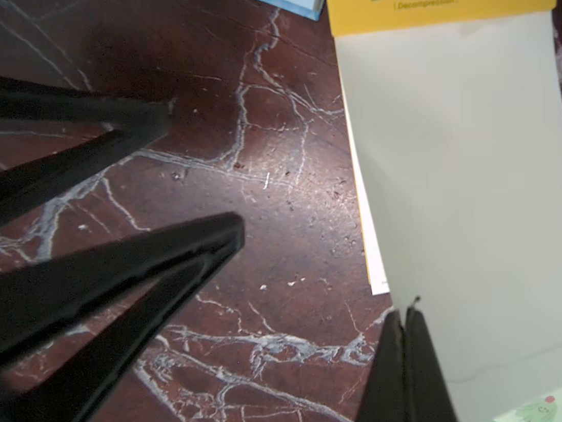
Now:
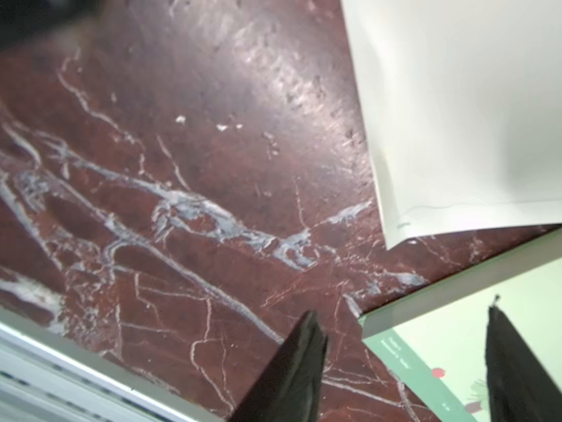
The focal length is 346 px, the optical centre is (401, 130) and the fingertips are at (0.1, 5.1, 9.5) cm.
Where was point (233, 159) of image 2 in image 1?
[301, 302]
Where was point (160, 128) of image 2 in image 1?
[249, 296]
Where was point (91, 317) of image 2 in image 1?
out of view
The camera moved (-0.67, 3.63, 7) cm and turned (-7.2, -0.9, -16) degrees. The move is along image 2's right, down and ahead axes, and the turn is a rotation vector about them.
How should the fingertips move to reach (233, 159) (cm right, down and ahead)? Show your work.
Match in image 1: (301, 302)
Lens distortion: small, but non-square pixels can throw off triangulation
Depth by eye ≈ 13.6 cm
Right of the camera = (x - centre x) · depth / focal length = (233 - 401) · 13.6 / 346 = -6.6 cm
Down from the camera = (y - centre y) · depth / focal length = (159 - 130) · 13.6 / 346 = 1.1 cm
From the fingertips = (right, down, depth) - fingertips = (-6.6, 1.1, 13.6) - (0.1, 5.1, 9.5) = (-6.7, -4.0, 4.1) cm
Is that point where the fingertips would close? no
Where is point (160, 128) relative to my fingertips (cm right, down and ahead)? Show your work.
Match in image 1: (249, 296)
Lens distortion: small, but non-square pixels can throw off triangulation
Depth by eye ≈ 13.1 cm
Right of the camera = (x - centre x) · depth / focal length = (160 - 401) · 13.1 / 346 = -9.1 cm
Down from the camera = (y - centre y) · depth / focal length = (128 - 130) · 13.1 / 346 = -0.1 cm
From the fingertips = (right, down, depth) - fingertips = (-9.1, -0.1, 13.1) - (0.1, 5.1, 9.5) = (-9.2, -5.2, 3.6) cm
Is that point where the fingertips would close? no
